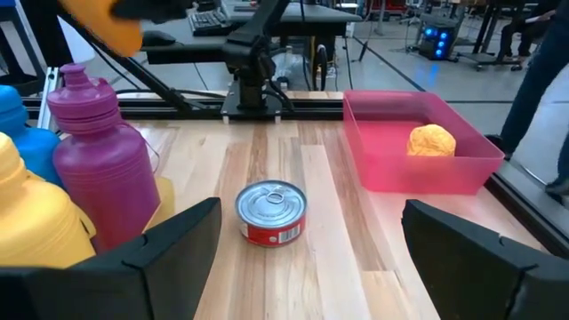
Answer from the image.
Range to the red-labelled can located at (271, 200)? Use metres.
0.350 m
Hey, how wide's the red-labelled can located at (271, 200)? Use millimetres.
76 mm
